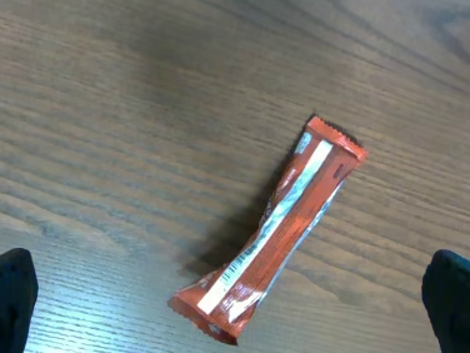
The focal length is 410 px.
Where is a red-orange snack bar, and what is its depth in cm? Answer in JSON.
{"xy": [219, 302], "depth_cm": 25.7}
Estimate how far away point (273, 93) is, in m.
0.319
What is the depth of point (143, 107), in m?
0.299
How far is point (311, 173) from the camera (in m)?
0.295
